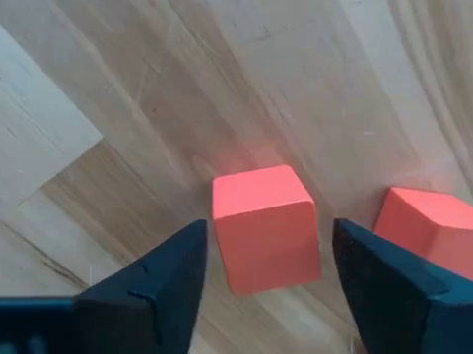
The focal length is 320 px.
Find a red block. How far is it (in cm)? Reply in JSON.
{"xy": [264, 211], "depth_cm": 9.2}
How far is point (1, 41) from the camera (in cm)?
9.9
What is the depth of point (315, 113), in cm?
11.7
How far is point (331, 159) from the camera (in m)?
0.124
